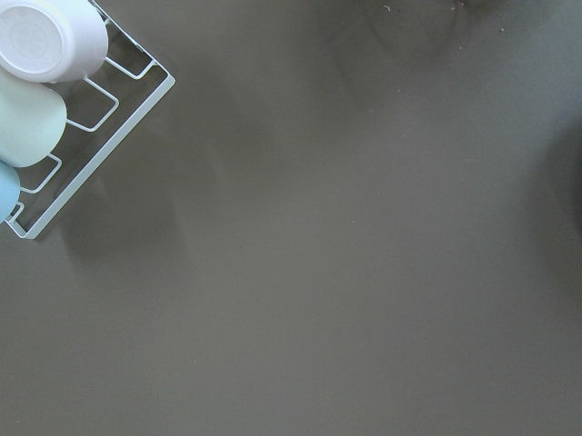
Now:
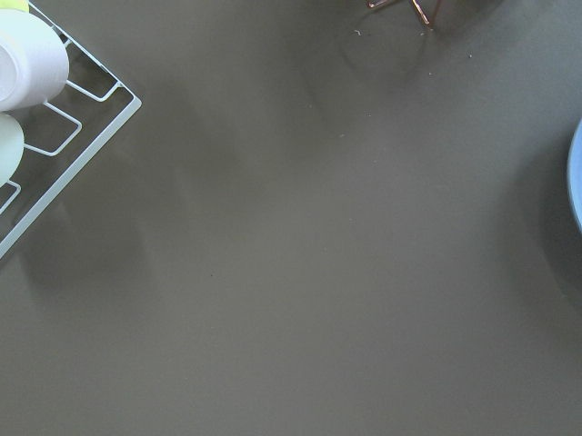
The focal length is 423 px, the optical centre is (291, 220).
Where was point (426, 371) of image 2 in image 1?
[453, 343]
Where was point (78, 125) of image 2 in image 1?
[115, 102]
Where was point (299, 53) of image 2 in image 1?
[329, 29]
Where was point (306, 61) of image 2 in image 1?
[336, 37]
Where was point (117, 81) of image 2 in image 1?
[152, 59]
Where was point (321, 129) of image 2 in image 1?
[350, 104]
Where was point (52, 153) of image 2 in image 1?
[91, 128]
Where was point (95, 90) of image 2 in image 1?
[132, 68]
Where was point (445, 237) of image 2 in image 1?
[473, 210]
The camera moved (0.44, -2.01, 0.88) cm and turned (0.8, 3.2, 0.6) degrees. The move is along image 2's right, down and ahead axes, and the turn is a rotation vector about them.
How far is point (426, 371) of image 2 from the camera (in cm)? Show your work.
Same point in image 1: (453, 343)
Lens distortion: small
With the camera's turn undone = (453, 343) rotated by (-0.8, -3.2, -0.6) degrees = (428, 345)
Disparity in y = 345 − 371 = -26 px
Pixels from centre = 345 − 220 = 125 px
Depth = (focal length × move down − pixels from centre × move ahead) ÷ disparity = (423 × (-2.01) − 125 × 0.88) ÷ (-26) = (-850.23 − 110) ÷ (-26) = -960.23 ÷ (-26) = 36.9 cm
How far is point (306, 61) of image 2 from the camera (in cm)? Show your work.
Same point in image 1: (336, 37)
Lens distortion: small
With the camera's turn undone = (336, 37) rotated by (-0.8, -3.2, -0.6) degrees = (310, 44)
Disparity in y = 44 − 61 = -17 px
Pixels from centre = 44 − 220 = -176 px
Depth = (focal length × move down − pixels from centre × move ahead) ÷ disparity = (423 × (-2.01) − (-176) × 0.88) ÷ (-17) = (-850.23 − (-154.88)) ÷ (-17) = -695.35 ÷ (-17) = 40.9 cm
